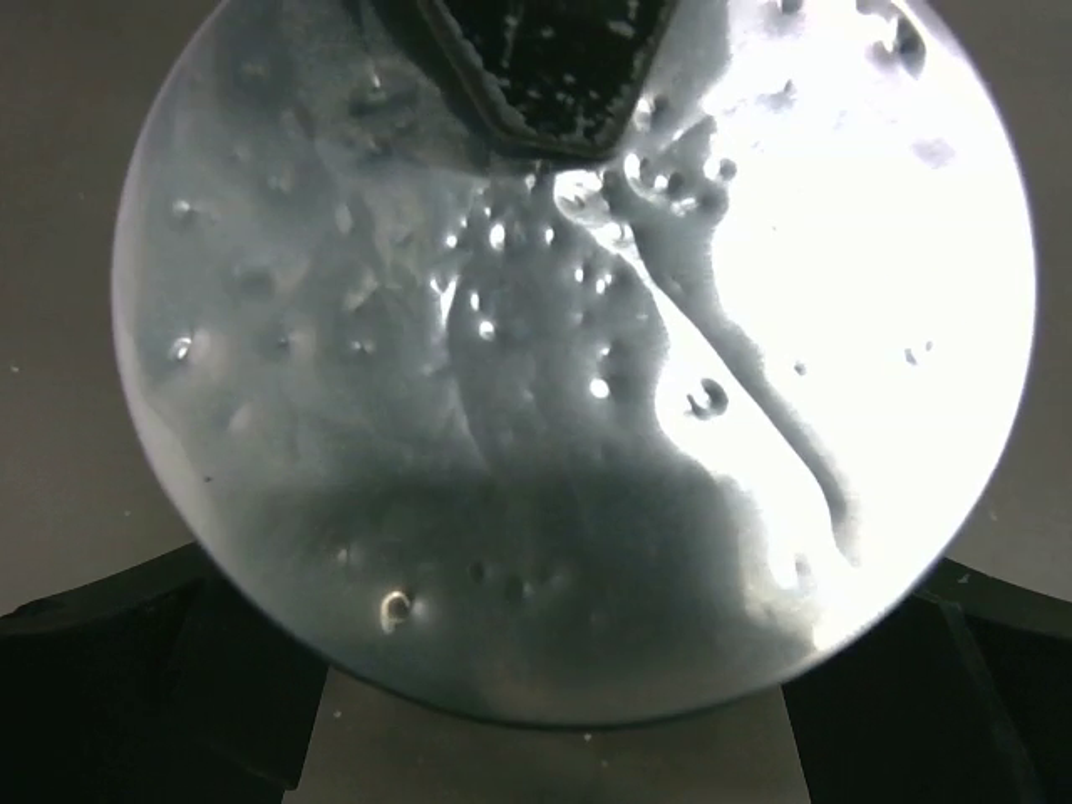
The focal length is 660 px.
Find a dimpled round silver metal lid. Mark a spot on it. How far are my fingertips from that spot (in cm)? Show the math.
Where the fingertips would meet: pixel (548, 487), depth: about 14.9 cm
Dimpled round silver metal lid: pixel (563, 444), depth: about 5.4 cm
Forward = object depth - fingertip depth = 5.4 - 14.9 = -9.5 cm
Right of the fingertips: about 0.1 cm
Down from the fingertips: about -1.6 cm
Total distance = sqrt(forward^2 + right^2 + down^2) = sqrt((-9.5)^2 + 0.1^2 + (-1.6)^2) = 9.6 cm
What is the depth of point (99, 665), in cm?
6.5
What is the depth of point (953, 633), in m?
0.070
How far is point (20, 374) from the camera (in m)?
0.161
